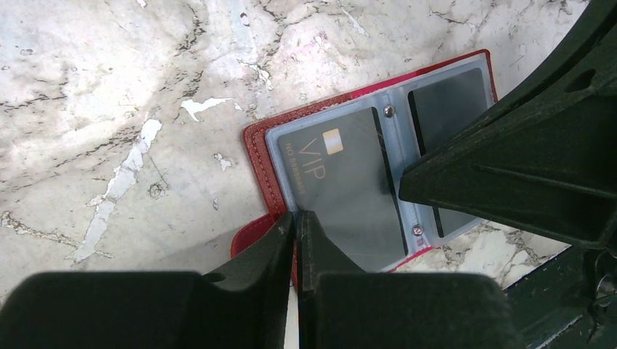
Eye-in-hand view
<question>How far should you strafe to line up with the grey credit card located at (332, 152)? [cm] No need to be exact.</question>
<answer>That's 2 centimeters to the right.</answer>
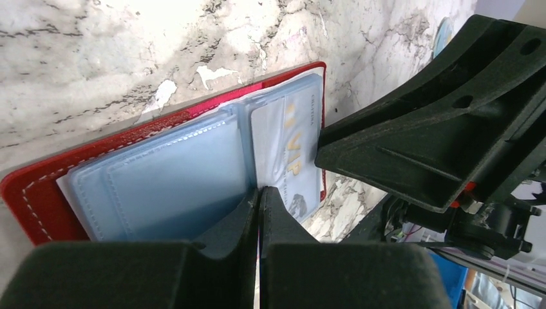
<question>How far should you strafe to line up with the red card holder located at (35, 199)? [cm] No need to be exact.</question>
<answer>That's 6 centimeters to the left.</answer>
